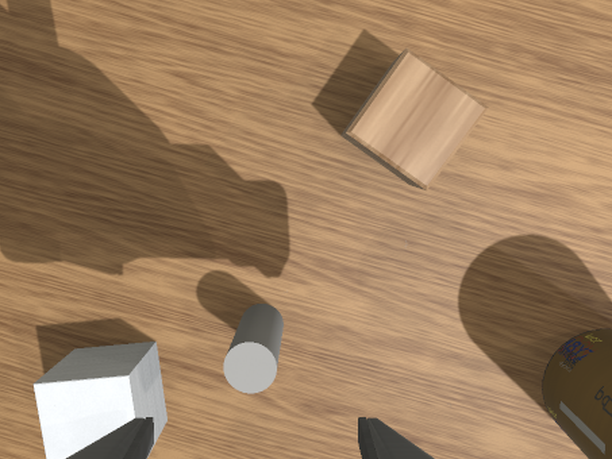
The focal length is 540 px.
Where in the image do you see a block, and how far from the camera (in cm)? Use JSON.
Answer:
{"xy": [99, 396], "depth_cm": 21.4}

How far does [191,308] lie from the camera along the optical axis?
0.25m

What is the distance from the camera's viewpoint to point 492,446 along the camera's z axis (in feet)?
0.85

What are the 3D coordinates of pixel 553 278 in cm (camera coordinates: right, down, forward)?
(11.1, 2.2, 24.6)

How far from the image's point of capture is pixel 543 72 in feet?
0.77

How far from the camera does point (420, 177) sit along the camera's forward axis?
202 mm

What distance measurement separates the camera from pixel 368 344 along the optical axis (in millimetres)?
251

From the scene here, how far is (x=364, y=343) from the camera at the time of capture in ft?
0.82

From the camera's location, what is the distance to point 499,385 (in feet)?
0.83

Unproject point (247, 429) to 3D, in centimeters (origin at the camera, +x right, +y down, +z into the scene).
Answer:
(-2.8, 9.6, 25.8)

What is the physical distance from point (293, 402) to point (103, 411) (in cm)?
8.7

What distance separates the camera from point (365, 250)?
0.803 feet

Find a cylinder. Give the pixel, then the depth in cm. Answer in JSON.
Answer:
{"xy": [254, 350], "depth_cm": 19.9}

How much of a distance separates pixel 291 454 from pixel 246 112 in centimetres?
16.2
